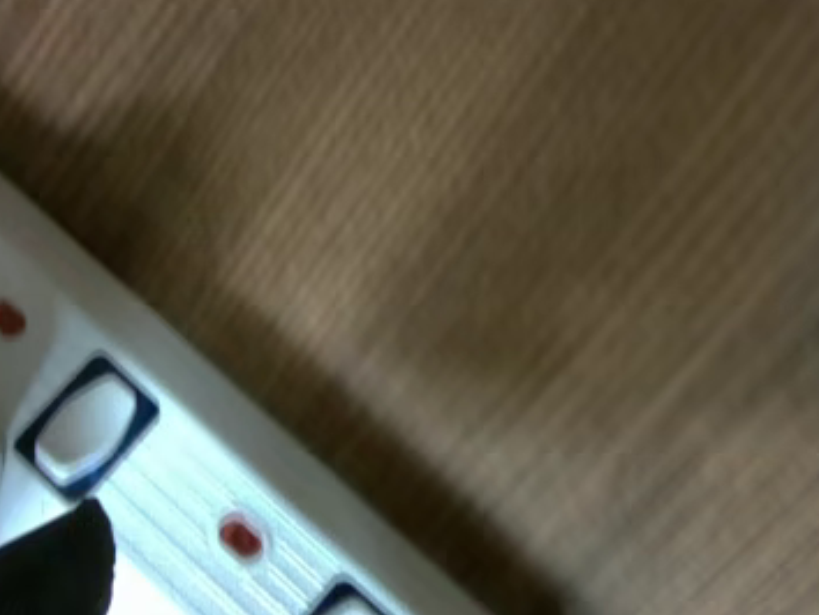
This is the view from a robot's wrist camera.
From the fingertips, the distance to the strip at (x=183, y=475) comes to 52 mm.
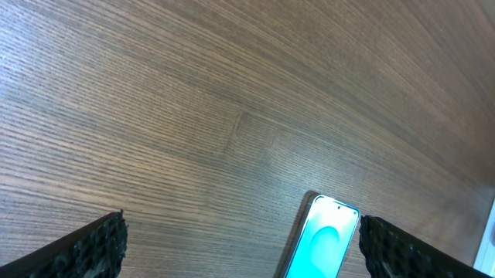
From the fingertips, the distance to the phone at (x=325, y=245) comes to 190 mm.
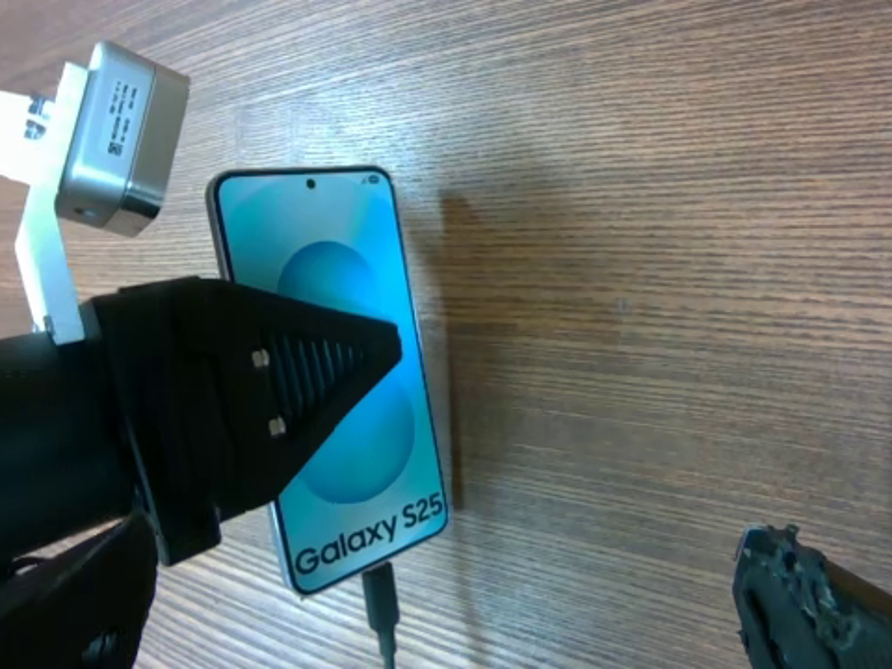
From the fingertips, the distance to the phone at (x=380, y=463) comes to 132 mm.
